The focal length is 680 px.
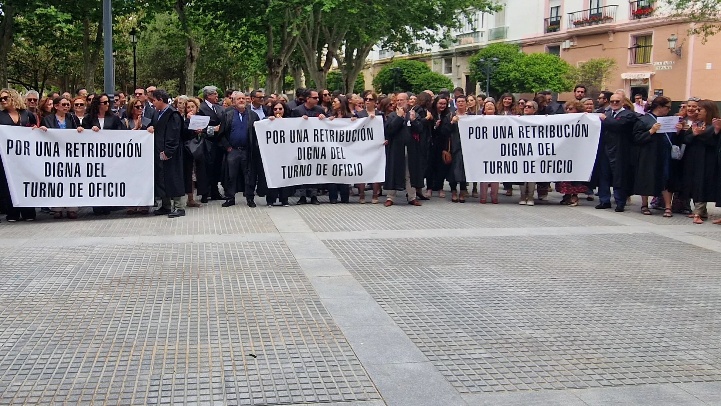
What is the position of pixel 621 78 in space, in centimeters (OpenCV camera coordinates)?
(1353, -673, 3783)

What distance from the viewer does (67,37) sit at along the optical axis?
2602cm

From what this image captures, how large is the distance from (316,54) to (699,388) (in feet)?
79.2

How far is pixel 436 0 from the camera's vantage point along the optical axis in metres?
24.2

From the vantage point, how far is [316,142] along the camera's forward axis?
33.8 ft

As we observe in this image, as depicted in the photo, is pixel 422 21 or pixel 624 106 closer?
pixel 624 106

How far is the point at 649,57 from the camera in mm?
37130

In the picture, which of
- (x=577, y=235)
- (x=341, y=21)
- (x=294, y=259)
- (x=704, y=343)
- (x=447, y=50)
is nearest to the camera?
(x=704, y=343)

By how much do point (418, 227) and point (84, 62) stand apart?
2789cm

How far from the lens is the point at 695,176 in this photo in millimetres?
9647

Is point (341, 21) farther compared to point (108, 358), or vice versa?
point (341, 21)

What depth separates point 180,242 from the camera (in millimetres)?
7267

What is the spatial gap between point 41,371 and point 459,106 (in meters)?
8.55

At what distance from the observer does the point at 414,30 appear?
29.1 metres

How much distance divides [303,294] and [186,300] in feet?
3.00

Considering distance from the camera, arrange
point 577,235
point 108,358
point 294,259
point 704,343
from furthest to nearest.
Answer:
point 577,235 → point 294,259 → point 704,343 → point 108,358

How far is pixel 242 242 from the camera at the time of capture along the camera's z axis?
24.1 feet

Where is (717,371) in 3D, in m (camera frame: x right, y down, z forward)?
(1.98, 0.93, 4.27)

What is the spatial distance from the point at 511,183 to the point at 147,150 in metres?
5.62

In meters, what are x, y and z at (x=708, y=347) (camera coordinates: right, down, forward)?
(2.12, 0.87, 4.66)

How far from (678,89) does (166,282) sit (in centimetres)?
3555

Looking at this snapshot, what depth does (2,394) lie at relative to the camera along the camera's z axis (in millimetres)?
3415

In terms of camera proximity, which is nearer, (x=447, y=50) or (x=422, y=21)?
(x=422, y=21)
